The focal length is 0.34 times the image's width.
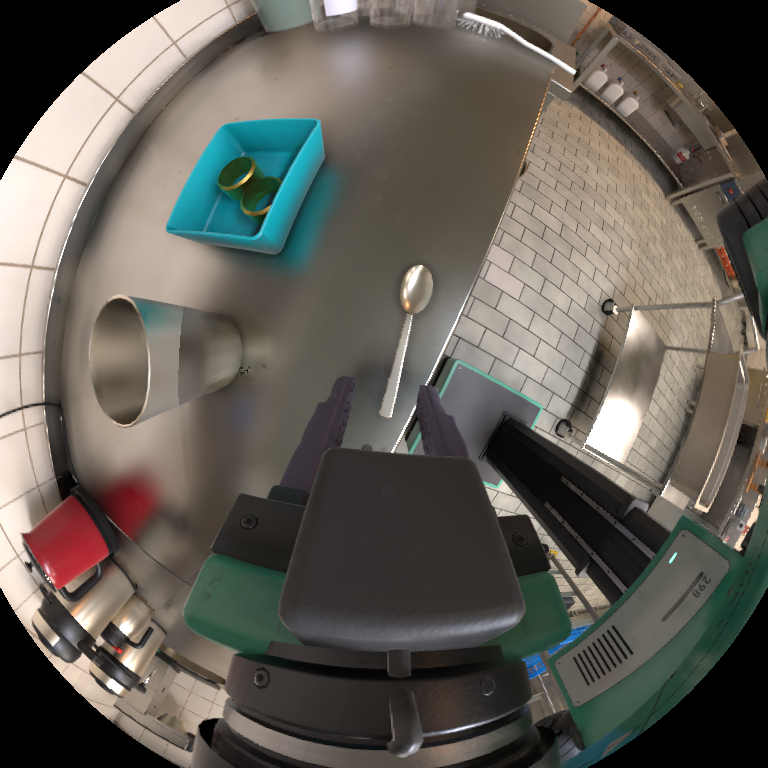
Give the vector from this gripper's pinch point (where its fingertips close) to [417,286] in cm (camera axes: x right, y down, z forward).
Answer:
(2.8, -8.9, 4.5)

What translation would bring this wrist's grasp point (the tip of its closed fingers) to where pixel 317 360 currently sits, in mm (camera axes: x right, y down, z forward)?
(-59, -26, 56)

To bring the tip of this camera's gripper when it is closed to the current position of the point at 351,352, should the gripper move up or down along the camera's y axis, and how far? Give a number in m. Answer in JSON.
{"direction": "up", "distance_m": 0.033}

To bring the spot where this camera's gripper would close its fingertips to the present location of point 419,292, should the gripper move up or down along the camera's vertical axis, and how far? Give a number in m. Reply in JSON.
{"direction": "up", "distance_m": 0.084}

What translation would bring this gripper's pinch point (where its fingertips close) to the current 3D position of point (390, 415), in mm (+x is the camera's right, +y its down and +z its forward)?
(5, 22, 61)

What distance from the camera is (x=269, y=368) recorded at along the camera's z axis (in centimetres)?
22.5

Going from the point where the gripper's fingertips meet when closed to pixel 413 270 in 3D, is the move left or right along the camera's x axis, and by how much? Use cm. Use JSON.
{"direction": "right", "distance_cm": 2.4}

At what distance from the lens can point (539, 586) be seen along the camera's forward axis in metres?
0.039

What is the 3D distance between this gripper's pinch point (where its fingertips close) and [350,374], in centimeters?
6.7

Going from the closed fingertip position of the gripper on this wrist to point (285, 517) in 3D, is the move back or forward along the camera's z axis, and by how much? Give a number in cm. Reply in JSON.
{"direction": "back", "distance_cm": 11.4}

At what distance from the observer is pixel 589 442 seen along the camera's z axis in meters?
0.932

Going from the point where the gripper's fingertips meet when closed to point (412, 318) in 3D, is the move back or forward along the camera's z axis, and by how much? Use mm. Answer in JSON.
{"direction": "forward", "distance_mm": 51}

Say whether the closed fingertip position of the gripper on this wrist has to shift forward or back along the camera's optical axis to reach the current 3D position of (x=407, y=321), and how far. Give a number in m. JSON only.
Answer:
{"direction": "forward", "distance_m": 0.048}

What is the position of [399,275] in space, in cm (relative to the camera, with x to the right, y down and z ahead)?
(1.3, -9.4, 21.3)

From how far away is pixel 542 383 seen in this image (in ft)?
3.771

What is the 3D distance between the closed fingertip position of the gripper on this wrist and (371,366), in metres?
0.062

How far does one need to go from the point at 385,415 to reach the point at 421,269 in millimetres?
131

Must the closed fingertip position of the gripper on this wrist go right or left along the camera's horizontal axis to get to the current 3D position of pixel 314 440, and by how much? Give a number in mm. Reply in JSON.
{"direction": "left", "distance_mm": 29}
